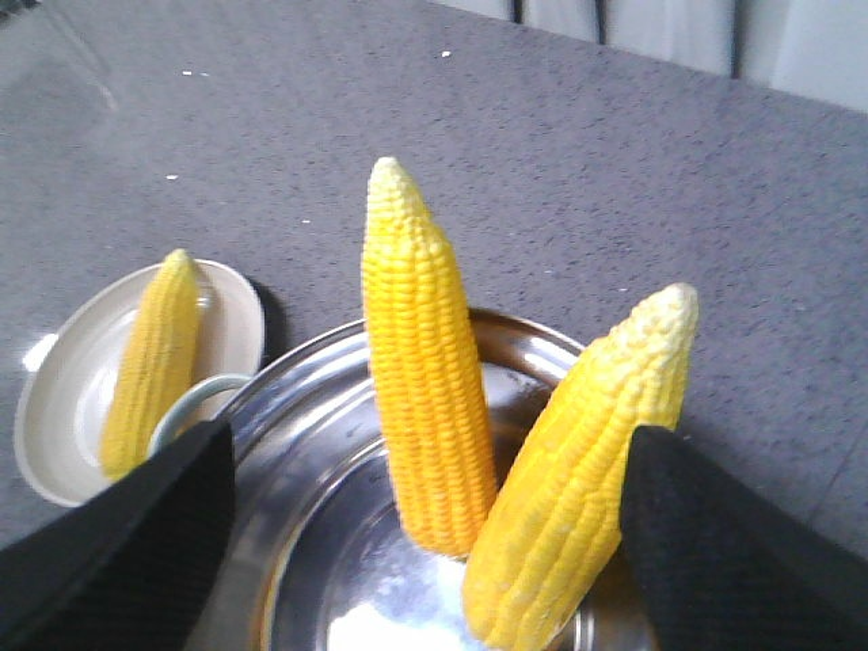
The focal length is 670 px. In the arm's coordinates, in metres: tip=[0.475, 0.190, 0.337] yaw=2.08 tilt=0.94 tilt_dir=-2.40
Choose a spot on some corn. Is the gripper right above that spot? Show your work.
Corn: at (426, 372)
Where the gripper would land: (547, 594)
Offset right in the picture ~ -0.035 m
Offset up in the picture ~ 0.075 m
Picture right, in the arm's axes = (cos(yaw), sin(yaw)) = (cos(2.08), sin(2.08)) = (-0.487, 0.873)
Picture up, in the arm's axes = (-sin(yaw), cos(yaw)) = (-0.873, -0.487)
Move = offset right * picture right + offset up * picture up = -0.035 * (-0.487, 0.873) + 0.075 * (-0.873, -0.487) = (-0.048, -0.067) m
New position = tip + move = (0.475, 0.190) + (-0.048, -0.067) = (0.427, 0.123) m
Length of the move = sqrt((-0.048)**2 + (-0.067)**2) = 0.082 m
Lined up (within 0.02 m)? 0.082 >= 0.02, so no
